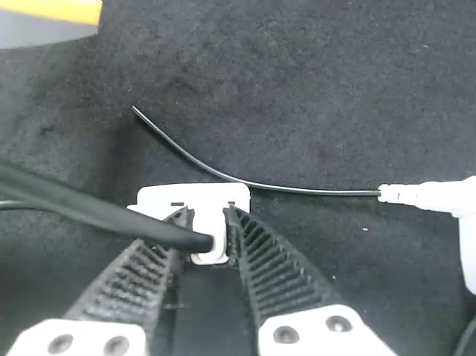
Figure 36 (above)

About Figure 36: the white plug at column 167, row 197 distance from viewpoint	13.7 cm
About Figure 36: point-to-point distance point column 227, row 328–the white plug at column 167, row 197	6.7 cm
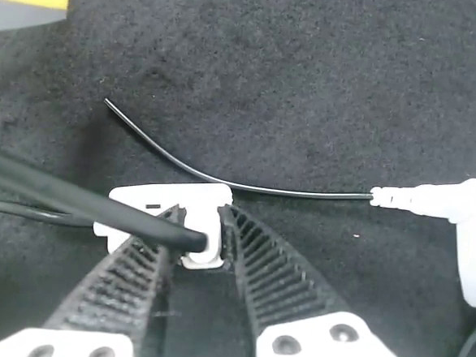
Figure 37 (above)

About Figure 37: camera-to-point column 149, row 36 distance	17.6 cm
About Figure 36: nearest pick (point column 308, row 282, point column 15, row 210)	Point column 308, row 282
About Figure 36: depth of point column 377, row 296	15.1 cm
